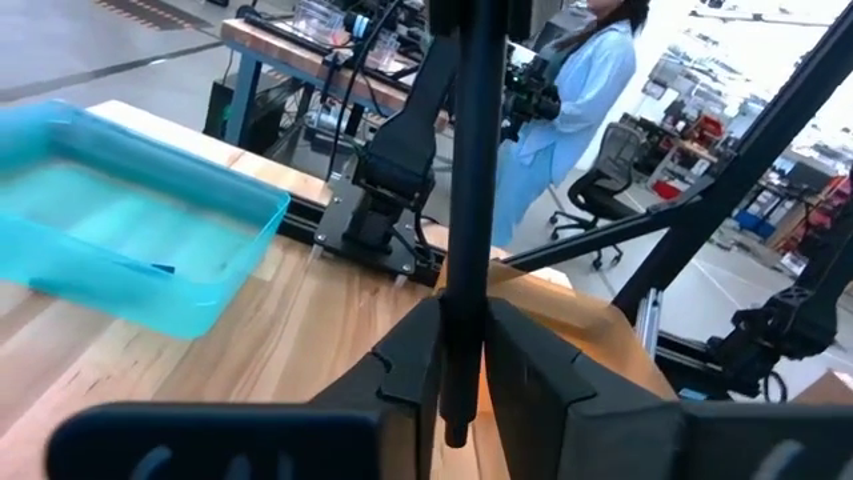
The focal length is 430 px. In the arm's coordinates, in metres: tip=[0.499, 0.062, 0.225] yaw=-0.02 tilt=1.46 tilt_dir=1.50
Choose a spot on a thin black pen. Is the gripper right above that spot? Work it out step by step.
Thin black pen: at (461, 200)
Going straight down, the gripper lands at: (469, 319)
Offset right in the picture ≈ -0.014 m
Offset up in the picture ≈ 0.001 m
Picture right, in the arm's axes = (cos(yaw), sin(yaw)) = (cos(-0.02), sin(-0.02)) = (1.000, -0.020)
Picture up, in the arm's axes = (-sin(yaw), cos(yaw)) = (0.020, 1.000)
Move = offset right × picture right + offset up × picture up = -0.014 × (1.000, -0.020) + 0.001 × (0.020, 1.000) = (-0.014, 0.001) m
Target = tip + move = (0.499, 0.062) + (-0.014, 0.001) = (0.485, 0.063) m
Distance to move = √((-0.014)² + 0.001²) = 0.014 m
Lined up (within 0.02 m)? 0.014 < 0.02, so yes
